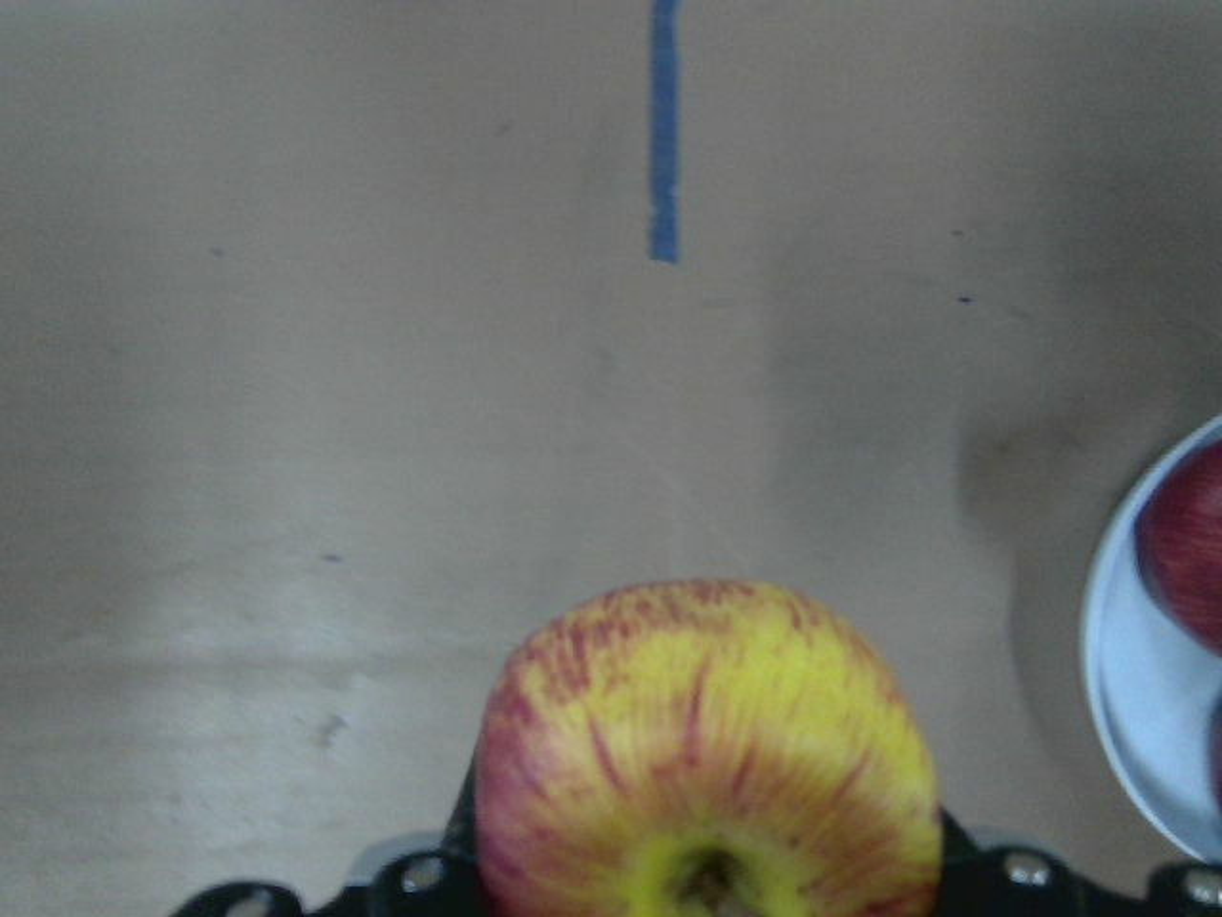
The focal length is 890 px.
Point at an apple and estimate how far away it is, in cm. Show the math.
Location: (701, 746)
Edges: (476, 748), (927, 748)
Apparent size = 927 - 476 = 451 px
Physical size ≈ 6.2 cm
Depth = focal length × physical size / apparent size = 890 × 6.2 / 451 = 12.2 cm
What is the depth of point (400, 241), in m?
0.305
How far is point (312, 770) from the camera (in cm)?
30.8
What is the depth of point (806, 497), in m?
0.316
